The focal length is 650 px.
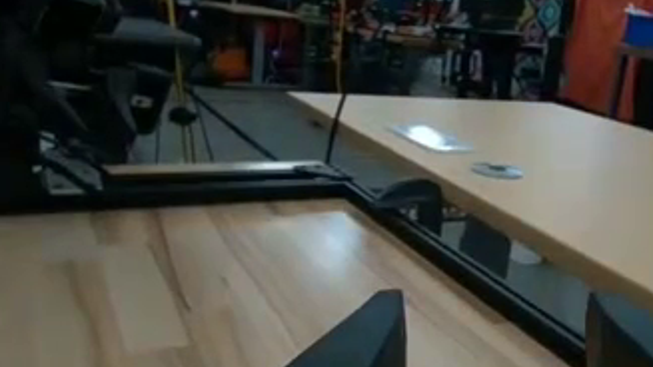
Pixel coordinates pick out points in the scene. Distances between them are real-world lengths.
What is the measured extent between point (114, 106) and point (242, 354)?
242 mm

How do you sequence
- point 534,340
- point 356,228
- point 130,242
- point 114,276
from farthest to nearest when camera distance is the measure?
point 356,228 > point 130,242 > point 114,276 > point 534,340

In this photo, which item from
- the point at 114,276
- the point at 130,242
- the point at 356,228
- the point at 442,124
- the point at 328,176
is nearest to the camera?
the point at 114,276

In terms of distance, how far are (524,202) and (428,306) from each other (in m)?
0.274

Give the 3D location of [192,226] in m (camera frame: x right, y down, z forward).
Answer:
(-0.139, 0.047, 0.721)

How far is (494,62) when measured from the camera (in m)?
4.515

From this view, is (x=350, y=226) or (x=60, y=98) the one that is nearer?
(x=60, y=98)

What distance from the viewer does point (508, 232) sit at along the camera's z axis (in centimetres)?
71.6

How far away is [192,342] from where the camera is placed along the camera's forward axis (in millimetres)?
483

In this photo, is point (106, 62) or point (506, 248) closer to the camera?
point (106, 62)

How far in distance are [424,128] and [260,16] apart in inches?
178.90

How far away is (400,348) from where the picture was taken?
0.315 feet

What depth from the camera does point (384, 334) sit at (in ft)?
0.286

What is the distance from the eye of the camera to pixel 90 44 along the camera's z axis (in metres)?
0.582

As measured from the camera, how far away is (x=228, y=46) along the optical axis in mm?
5663

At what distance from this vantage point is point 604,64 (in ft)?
13.509

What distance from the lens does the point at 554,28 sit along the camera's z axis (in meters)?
4.381

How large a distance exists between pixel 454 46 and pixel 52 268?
15.076ft

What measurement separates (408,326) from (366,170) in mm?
562

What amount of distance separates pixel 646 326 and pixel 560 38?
15.406 feet

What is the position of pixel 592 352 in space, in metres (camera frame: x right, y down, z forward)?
(0.043, 0.027, 0.098)

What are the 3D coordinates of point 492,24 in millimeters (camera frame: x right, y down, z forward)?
(1185, -1130, 4519)
